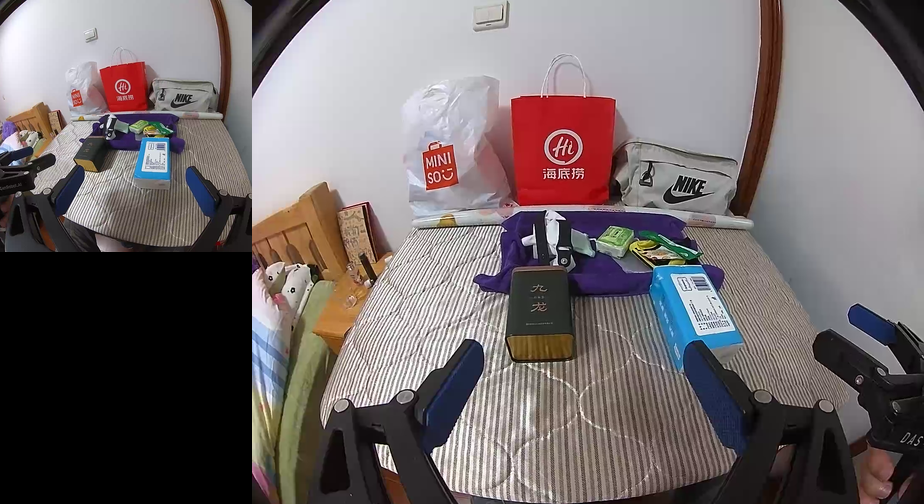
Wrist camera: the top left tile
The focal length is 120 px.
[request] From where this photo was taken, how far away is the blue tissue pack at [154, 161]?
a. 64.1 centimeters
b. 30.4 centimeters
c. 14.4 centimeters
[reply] b
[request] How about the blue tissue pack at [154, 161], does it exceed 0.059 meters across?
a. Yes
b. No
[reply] a
